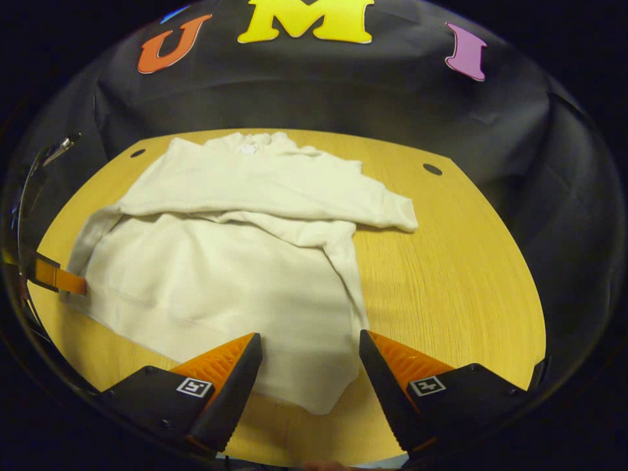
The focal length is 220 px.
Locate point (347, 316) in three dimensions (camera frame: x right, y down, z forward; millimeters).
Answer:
(32, 90, 189)

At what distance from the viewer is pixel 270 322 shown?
176 mm

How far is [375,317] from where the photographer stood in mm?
195

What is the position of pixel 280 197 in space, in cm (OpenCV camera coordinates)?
(-4.8, -6.2, 29.3)

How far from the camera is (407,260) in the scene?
252 mm

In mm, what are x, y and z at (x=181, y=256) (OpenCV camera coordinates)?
(-154, 26, 208)

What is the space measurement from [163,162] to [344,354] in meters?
0.517

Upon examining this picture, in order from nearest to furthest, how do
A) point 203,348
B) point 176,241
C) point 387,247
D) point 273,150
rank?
point 203,348 → point 176,241 → point 387,247 → point 273,150

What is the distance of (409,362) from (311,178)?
1.064 feet

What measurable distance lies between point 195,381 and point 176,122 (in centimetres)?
80.1

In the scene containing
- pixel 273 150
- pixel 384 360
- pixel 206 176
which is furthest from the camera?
pixel 273 150

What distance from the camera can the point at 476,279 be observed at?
0.782 feet

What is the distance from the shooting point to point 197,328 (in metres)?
0.160

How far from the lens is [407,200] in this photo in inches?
12.79

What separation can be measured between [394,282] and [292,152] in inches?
13.60

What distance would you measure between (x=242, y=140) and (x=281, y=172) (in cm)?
20.3

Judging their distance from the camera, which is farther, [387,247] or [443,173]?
[443,173]

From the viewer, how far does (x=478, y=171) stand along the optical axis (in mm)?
572

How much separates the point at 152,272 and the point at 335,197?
0.905 ft

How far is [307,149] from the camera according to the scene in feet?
1.363

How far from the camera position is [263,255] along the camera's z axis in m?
0.227

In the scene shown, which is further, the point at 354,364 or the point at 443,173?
the point at 443,173

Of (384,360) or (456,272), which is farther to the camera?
(456,272)
